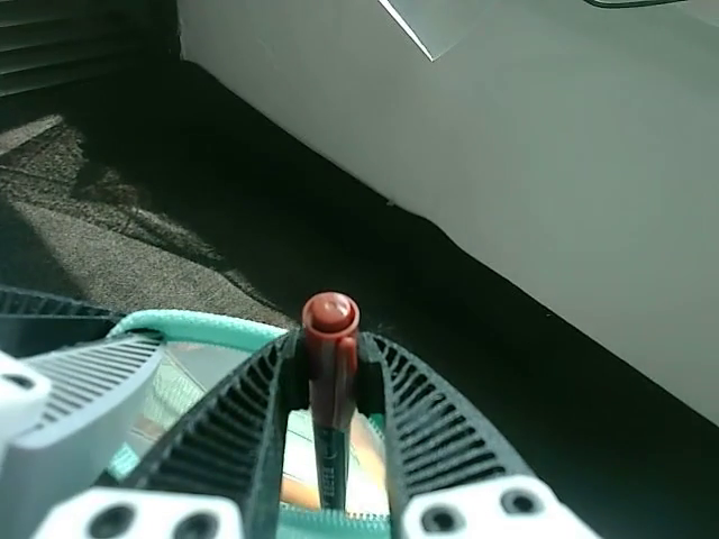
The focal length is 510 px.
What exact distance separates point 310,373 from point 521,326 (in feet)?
1.311

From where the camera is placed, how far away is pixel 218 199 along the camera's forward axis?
1.781 feet

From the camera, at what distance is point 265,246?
51.0 centimetres

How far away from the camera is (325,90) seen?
0.581m

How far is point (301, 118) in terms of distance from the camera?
2.061 ft

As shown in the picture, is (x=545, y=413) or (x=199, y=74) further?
(x=199, y=74)

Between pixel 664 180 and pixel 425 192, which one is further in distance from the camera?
pixel 425 192

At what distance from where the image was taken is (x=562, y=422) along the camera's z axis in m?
0.432

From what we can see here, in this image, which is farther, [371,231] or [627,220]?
[371,231]

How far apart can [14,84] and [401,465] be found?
0.693m

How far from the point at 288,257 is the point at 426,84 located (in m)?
0.216

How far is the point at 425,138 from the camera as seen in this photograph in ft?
1.709

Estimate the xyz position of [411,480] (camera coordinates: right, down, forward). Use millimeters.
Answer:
(7, 35, 84)

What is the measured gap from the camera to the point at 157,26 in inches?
26.50

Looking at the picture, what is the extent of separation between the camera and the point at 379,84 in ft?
1.729

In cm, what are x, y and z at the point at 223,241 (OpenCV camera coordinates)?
(-14.8, -2.8, 50.5)

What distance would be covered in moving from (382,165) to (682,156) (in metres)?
0.298

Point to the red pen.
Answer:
(331,317)
